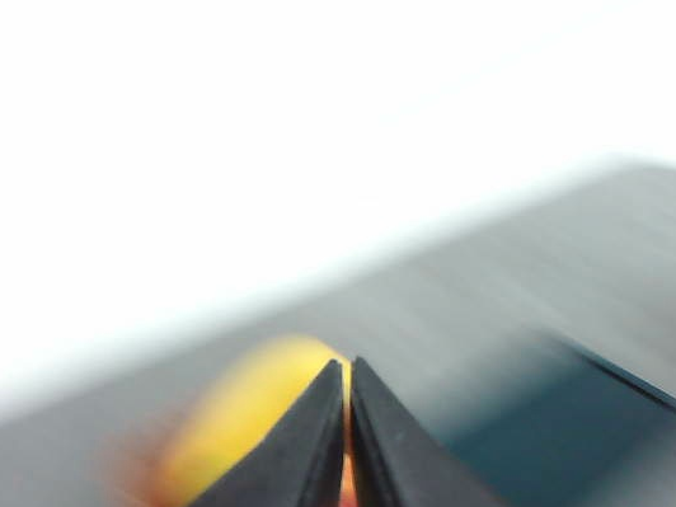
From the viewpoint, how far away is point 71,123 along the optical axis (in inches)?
25.16

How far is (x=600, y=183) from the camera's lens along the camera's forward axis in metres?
1.019

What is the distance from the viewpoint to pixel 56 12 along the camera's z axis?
1.932 feet

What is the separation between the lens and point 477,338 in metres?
0.670

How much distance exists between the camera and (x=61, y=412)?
25.25 inches

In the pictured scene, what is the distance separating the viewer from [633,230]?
0.857 meters

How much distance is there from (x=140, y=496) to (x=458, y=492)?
44.1cm

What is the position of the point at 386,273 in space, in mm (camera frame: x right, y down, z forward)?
(70, 29, 825)

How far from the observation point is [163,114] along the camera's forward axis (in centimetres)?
68.8

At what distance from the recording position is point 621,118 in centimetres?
105.9

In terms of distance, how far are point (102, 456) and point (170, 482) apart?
0.399ft

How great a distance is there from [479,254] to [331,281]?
222mm

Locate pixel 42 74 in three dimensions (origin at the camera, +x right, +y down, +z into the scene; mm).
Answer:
(-308, -187, 606)

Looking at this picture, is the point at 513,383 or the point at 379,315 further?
the point at 379,315

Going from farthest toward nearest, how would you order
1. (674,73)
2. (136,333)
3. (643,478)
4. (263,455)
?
(674,73) > (136,333) > (643,478) > (263,455)

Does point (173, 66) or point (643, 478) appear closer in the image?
point (643, 478)

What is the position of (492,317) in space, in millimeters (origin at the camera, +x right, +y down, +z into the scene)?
(188, 77, 703)

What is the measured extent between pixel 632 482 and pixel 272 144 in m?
0.560

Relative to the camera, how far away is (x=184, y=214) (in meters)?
0.748

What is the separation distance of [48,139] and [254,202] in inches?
10.37

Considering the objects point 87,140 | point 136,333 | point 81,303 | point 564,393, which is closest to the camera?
point 564,393

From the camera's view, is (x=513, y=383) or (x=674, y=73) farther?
(x=674, y=73)

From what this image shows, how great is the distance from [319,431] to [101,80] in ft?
2.110
